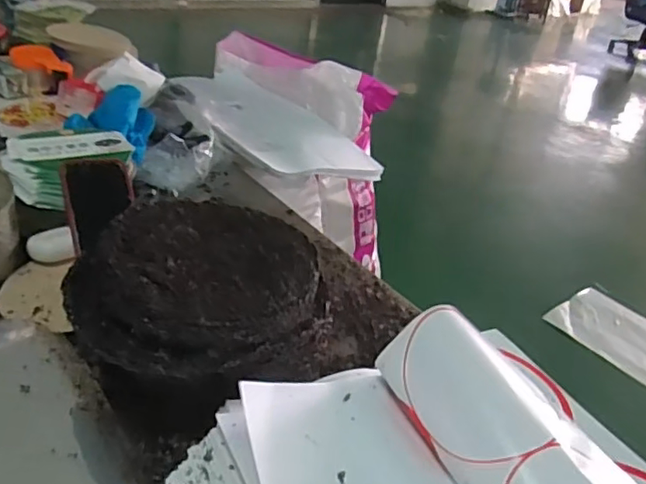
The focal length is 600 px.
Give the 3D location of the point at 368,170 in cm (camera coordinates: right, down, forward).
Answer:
(9.1, -14.4, 119.3)

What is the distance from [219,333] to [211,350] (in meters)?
0.015

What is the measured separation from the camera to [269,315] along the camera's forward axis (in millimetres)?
518

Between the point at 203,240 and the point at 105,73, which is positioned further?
the point at 105,73

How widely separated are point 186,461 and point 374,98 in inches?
37.92

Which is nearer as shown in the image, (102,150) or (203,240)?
(203,240)

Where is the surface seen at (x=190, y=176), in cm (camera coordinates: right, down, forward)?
(-21.4, -10.6, 96.9)

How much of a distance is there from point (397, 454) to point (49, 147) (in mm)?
588

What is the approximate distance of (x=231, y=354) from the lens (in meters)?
0.504

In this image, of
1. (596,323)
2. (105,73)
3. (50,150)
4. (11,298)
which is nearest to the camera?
(11,298)

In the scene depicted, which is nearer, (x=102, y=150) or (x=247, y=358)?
(x=247, y=358)

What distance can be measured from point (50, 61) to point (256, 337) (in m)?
0.880

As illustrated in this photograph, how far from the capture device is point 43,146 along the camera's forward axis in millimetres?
785

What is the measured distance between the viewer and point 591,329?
182.2 cm

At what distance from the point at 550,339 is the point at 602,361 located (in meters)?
0.186

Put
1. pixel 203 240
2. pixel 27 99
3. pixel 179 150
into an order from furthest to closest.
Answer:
pixel 27 99
pixel 179 150
pixel 203 240

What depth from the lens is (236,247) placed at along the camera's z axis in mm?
604

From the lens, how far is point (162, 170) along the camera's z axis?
0.965m

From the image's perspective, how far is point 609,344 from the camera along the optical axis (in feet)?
5.826

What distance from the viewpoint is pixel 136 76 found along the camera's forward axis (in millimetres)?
1064

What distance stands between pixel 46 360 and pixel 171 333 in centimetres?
17.5

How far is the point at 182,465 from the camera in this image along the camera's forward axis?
50.7 cm

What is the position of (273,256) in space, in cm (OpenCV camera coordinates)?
(-4.9, 1.4, 59.6)
